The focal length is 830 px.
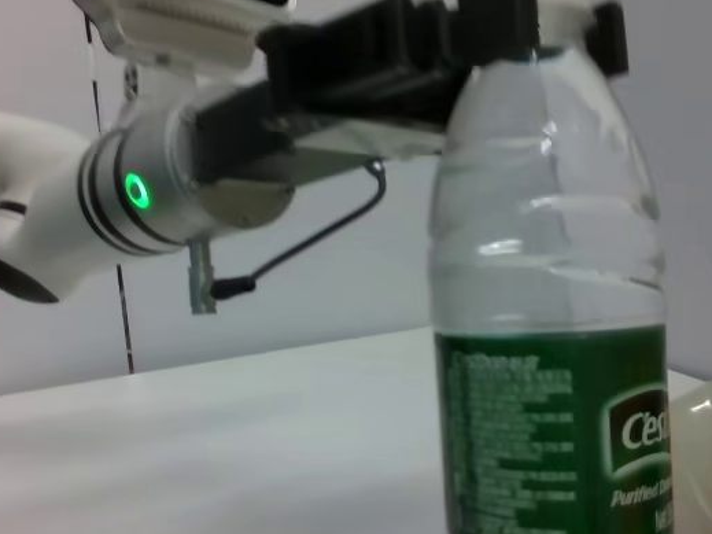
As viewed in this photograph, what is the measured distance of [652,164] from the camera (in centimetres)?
69.5

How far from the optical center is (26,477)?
558 mm

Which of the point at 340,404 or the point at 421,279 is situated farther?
the point at 421,279

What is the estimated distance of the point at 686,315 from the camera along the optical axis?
682 millimetres

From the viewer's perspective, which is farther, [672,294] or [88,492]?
[672,294]

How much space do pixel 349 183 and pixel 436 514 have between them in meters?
0.457

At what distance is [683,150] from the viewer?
660mm

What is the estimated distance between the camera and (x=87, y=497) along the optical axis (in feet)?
1.700

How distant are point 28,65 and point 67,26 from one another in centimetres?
4.9

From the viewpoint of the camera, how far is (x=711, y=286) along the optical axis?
0.653 m

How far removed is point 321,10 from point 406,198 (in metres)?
0.207

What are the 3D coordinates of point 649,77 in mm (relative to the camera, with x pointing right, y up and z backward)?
(239, 154, -684)

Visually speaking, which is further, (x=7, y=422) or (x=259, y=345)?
(x=259, y=345)

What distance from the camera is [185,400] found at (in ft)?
2.312

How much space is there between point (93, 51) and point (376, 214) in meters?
0.313

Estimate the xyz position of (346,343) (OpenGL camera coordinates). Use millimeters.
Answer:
(-10, -80, -860)

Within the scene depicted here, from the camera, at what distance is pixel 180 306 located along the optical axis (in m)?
0.825

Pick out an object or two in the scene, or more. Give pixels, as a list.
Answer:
- upright bottle [553,368]
